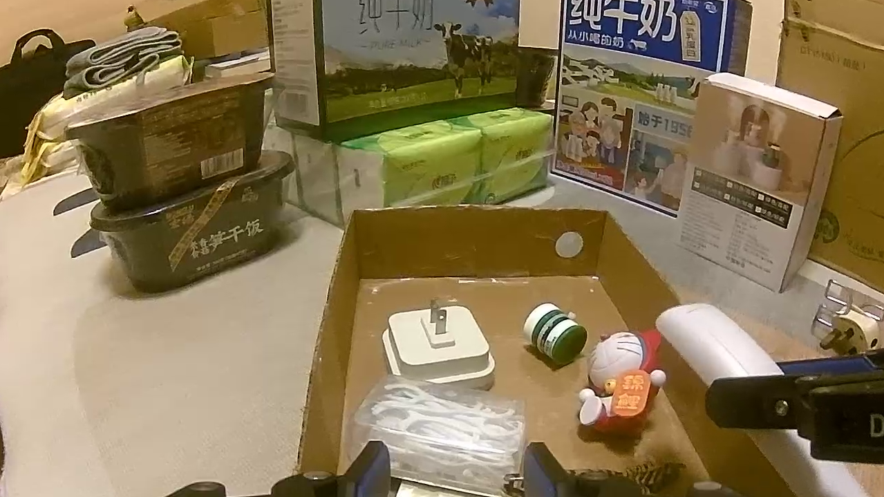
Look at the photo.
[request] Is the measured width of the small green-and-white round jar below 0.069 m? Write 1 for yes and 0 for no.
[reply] 1
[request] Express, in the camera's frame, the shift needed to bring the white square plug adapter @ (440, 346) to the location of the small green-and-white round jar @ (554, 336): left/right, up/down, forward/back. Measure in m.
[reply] 0.073 m right, then 0.006 m up, then 0.020 m forward
